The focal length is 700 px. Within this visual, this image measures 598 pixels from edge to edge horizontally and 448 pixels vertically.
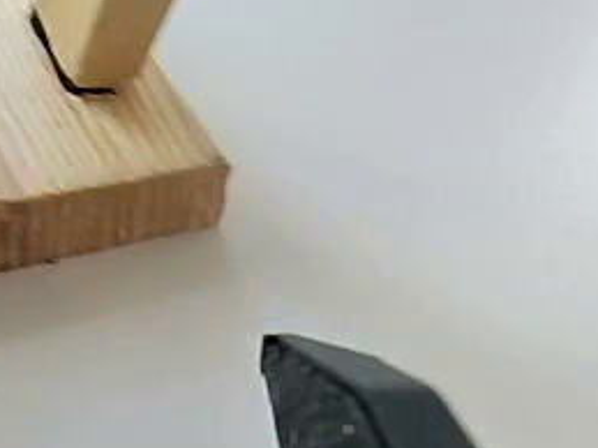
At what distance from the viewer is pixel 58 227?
0.159m

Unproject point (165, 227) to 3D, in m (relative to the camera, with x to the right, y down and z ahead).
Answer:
(-0.034, 0.000, 0.179)

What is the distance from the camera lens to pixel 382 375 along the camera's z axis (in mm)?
81

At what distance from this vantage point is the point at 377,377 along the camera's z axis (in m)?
0.080

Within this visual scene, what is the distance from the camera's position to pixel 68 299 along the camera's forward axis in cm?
15.7

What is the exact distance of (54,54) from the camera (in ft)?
0.595

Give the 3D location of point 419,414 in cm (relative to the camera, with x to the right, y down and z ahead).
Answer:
(1.2, 1.9, 7.3)

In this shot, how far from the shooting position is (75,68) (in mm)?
171

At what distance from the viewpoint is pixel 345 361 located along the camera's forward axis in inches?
3.41

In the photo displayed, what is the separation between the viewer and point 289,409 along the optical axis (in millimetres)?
94

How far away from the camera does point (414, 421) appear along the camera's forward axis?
0.072 metres
